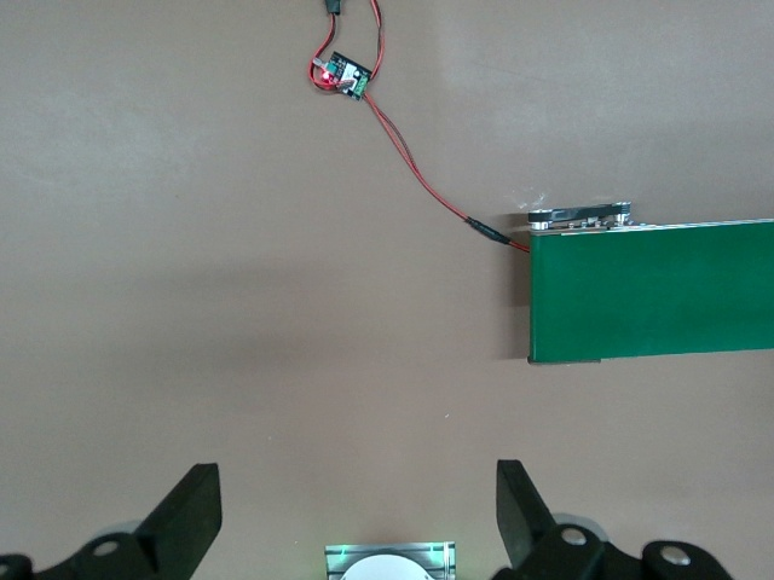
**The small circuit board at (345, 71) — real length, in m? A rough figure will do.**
0.05 metres

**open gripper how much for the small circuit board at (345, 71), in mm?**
33 millimetres

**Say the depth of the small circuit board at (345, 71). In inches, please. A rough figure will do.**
21 inches

